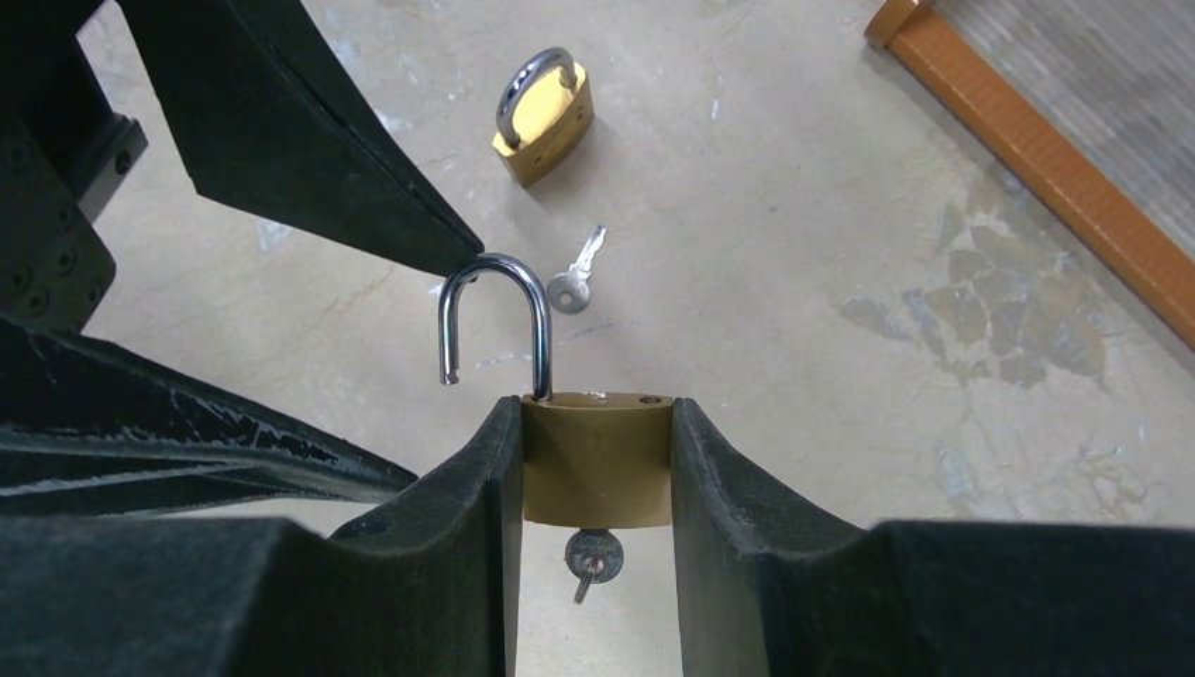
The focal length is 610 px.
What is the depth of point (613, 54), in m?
0.284
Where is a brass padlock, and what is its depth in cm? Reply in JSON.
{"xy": [546, 106], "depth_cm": 24.4}
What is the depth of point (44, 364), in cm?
8.2
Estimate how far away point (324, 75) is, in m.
0.128
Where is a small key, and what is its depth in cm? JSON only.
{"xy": [565, 288], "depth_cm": 27.8}
